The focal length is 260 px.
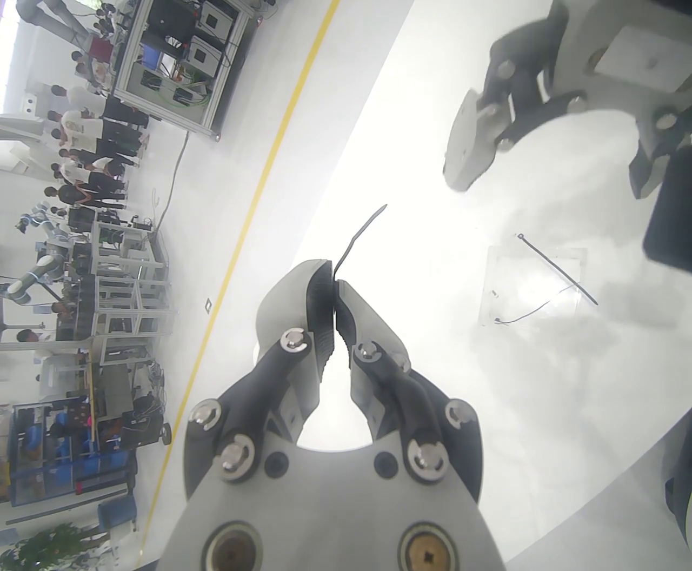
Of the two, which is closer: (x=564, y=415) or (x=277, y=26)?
(x=564, y=415)

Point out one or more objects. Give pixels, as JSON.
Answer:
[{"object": "short black zip tie", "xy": [359, 232]}, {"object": "small clear plate", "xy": [499, 280]}]

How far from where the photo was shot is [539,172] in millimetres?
305

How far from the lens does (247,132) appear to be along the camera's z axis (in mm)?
2287

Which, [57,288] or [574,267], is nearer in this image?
[574,267]

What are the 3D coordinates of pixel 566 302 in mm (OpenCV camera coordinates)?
(260, 20, 280)

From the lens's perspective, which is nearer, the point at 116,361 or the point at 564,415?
the point at 564,415

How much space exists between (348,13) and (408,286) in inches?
81.32

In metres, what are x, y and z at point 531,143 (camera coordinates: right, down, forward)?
(0.248, -0.180, 0.313)

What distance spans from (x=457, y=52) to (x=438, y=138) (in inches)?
5.61

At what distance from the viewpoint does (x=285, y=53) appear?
1.970 m

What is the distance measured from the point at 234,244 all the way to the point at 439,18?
2170mm

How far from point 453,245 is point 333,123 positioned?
1513 millimetres

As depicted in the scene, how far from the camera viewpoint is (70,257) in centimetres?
283.9

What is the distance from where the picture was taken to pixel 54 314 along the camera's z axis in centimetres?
325.8

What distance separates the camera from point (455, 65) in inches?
15.17

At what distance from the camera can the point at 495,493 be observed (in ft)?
1.004

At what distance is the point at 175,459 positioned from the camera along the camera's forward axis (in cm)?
290.9
